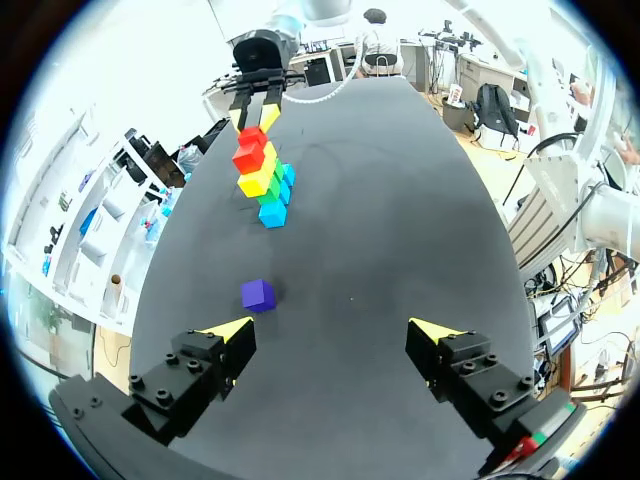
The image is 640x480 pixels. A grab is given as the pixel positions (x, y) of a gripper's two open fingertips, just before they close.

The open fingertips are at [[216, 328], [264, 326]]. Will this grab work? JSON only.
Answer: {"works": false, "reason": "misses"}

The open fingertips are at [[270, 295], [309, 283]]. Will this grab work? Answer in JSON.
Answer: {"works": false, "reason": "finger_hits_object"}

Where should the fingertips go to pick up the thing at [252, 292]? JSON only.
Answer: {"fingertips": [[253, 327], [271, 271]]}

